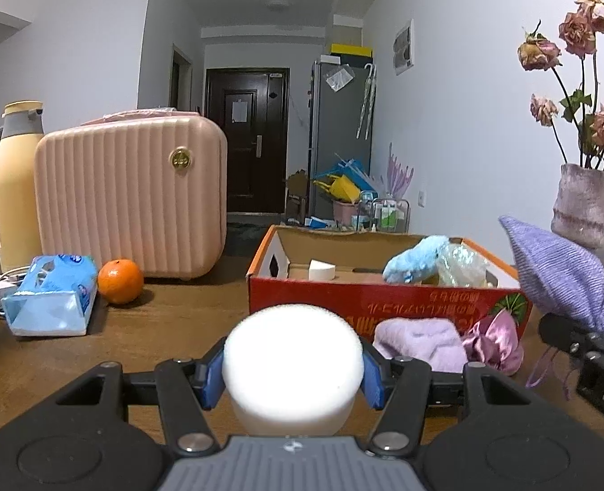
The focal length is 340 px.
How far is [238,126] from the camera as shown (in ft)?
14.56

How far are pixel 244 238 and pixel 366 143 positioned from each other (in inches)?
81.28

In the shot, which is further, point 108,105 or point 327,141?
point 327,141

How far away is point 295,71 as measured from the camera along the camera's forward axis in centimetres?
424.2

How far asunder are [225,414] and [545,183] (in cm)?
108.0

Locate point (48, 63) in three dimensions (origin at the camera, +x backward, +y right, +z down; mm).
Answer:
(-2010, -2236, -1668)

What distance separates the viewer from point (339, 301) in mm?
318

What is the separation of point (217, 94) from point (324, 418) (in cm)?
485.7

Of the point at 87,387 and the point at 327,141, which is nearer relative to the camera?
the point at 87,387

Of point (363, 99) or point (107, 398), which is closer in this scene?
point (107, 398)

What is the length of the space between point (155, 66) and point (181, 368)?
3.17 m

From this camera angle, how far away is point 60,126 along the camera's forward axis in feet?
7.20

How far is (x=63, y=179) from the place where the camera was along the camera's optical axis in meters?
0.39

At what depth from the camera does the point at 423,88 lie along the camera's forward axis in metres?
1.76

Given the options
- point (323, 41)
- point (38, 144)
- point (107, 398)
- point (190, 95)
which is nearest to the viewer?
point (107, 398)

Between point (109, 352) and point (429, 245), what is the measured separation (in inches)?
14.47

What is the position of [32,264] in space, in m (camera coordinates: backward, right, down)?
(-0.333, -0.350, 0.019)

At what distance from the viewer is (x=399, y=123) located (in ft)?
7.17

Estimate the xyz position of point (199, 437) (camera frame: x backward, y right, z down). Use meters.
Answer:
(-0.059, -0.021, 0.040)

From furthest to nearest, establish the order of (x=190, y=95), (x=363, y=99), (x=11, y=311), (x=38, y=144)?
1. (x=190, y=95)
2. (x=363, y=99)
3. (x=38, y=144)
4. (x=11, y=311)

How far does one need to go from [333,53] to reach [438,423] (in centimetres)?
327.6

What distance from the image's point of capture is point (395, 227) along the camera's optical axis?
6.688 ft

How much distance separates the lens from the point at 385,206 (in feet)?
6.33
